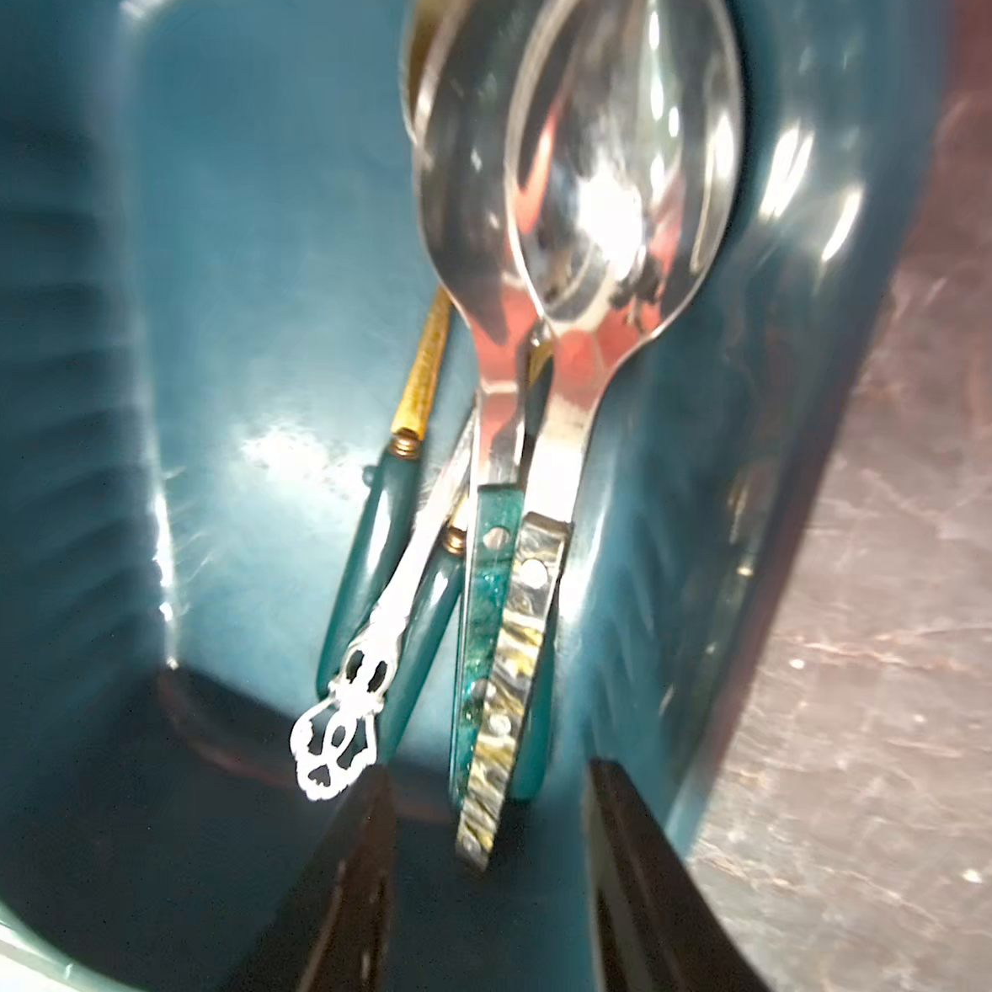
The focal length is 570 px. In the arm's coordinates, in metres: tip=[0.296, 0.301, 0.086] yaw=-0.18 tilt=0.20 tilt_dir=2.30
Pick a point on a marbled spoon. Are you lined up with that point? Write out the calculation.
Marbled spoon: at (515, 663)
Going straight down, the gripper lands at: (522, 623)
Gap right in the picture ≈ -0.002 m
Gap up in the picture ≈ -0.012 m
Picture right, in the arm's axes = (cos(yaw), sin(yaw)) = (cos(-0.18), sin(-0.18)) = (0.984, -0.179)
Picture up, in the arm's axes = (-sin(yaw), cos(yaw)) = (0.179, 0.984)
Move = gap right × picture right + gap up × picture up = -0.002 × (0.984, -0.179) + (-0.012) × (0.179, 0.984) = (-0.004, -0.011) m
Goal = tip + move = (0.296, 0.301) + (-0.004, -0.011) = (0.292, 0.290) m
Distance to move = √((-0.004)² + (-0.011)²) = 0.012 m
Lined up (within 0.02 m)? 0.012 < 0.02, so yes
